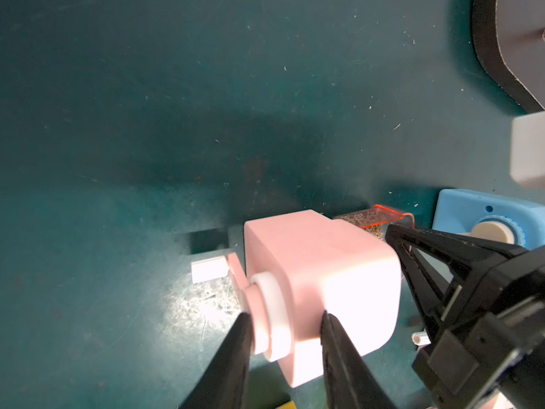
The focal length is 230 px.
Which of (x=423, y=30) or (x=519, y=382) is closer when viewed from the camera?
(x=519, y=382)

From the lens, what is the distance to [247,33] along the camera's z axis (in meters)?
0.132

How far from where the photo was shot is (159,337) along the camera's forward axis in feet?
0.498

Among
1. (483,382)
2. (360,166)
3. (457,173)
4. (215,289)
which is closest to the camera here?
(483,382)

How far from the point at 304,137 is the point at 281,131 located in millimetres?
17

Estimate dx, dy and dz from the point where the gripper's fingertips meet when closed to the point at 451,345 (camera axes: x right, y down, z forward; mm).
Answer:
(83, 17, 13)

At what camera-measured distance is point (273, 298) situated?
0.091 meters

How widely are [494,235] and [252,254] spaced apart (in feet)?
0.624

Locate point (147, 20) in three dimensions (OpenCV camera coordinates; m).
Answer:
(-0.061, -0.085, 0.116)

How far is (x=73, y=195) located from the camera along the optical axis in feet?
0.396

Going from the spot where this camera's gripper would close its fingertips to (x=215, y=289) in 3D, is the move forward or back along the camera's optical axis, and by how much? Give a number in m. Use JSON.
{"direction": "forward", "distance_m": 0.062}

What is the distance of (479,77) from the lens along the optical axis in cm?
21.1

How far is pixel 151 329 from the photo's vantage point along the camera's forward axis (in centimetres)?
14.9

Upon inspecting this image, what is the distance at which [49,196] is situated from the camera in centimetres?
11.8

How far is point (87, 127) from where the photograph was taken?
0.117m

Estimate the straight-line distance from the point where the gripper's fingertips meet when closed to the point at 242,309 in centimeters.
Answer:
2.2

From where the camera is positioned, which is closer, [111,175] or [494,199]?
[111,175]

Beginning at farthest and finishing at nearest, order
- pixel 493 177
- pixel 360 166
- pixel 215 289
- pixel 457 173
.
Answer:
pixel 493 177
pixel 457 173
pixel 360 166
pixel 215 289

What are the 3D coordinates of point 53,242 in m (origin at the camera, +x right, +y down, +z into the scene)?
(-0.109, 0.018, 0.122)

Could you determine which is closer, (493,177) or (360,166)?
(360,166)

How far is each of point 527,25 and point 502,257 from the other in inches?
9.16

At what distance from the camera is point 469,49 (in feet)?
0.651

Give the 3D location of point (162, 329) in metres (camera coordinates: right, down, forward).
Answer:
(-0.069, 0.074, 0.151)

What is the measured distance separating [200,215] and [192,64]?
0.080m

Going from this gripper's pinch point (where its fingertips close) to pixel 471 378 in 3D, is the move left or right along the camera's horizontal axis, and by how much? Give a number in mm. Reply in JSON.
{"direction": "right", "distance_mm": 87}

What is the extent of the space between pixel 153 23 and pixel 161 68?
19 millimetres

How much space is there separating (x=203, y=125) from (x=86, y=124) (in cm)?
5.4
